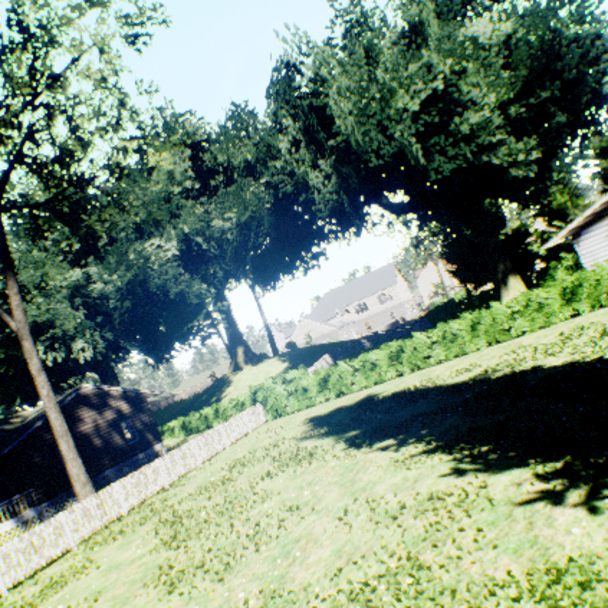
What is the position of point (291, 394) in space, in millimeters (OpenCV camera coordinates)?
(-856, 5612, 27713)

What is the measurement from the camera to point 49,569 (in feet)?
44.9

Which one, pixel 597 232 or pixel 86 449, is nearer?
pixel 597 232

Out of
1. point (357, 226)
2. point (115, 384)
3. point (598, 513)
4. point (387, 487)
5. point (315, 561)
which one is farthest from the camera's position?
point (115, 384)

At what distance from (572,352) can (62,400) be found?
26.4 m

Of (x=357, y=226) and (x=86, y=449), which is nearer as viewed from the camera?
(x=86, y=449)

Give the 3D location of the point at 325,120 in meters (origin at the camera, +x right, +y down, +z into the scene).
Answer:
(1.34, -12.43, 32.79)

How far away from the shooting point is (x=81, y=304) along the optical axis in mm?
36697

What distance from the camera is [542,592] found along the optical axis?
4.87m

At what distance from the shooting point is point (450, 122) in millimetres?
27041

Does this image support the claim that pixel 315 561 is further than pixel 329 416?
No

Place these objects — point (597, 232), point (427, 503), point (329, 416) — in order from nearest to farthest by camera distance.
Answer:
point (427, 503) → point (329, 416) → point (597, 232)

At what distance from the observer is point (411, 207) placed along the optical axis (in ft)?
125

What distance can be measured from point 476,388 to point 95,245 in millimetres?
37528

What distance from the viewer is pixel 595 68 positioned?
28.9 m

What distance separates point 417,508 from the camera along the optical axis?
8240 mm

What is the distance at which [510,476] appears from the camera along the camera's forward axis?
8.13m

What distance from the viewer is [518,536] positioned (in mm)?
6210

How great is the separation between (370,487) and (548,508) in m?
4.23

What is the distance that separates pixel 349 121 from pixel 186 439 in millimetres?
28992

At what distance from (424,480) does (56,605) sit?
30.3 ft

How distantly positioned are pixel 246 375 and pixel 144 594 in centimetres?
4276

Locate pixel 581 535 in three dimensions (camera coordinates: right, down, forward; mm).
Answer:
(3442, 2906, 5755)
